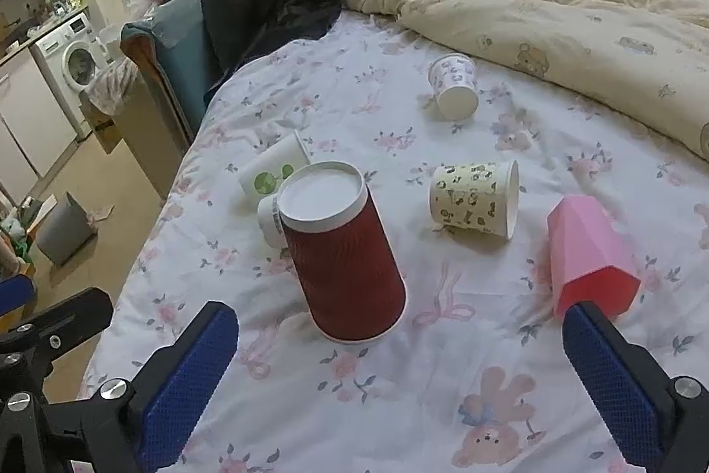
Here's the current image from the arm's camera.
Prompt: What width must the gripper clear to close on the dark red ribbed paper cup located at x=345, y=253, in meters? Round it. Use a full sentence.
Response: To grasp the dark red ribbed paper cup located at x=345, y=253, the gripper must open about 0.07 meters.

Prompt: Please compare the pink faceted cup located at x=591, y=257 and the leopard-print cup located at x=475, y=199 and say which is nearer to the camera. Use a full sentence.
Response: Between the leopard-print cup located at x=475, y=199 and the pink faceted cup located at x=591, y=257, the nearer to the camera turns out to be the pink faceted cup.

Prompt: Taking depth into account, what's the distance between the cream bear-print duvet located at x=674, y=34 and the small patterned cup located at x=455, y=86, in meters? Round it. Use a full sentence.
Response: A string stretched from the cream bear-print duvet located at x=674, y=34 to the small patterned cup located at x=455, y=86 would measure 0.37 meters.

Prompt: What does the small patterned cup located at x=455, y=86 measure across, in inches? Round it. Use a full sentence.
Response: The estimated width of the small patterned cup located at x=455, y=86 is 2 inches.

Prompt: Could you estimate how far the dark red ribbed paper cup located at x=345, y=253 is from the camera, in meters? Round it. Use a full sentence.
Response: The distance between the lens and the dark red ribbed paper cup located at x=345, y=253 is 0.25 meters.

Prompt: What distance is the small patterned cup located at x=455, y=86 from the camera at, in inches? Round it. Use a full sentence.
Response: The estimated depth of the small patterned cup located at x=455, y=86 from the camera is 19 inches.

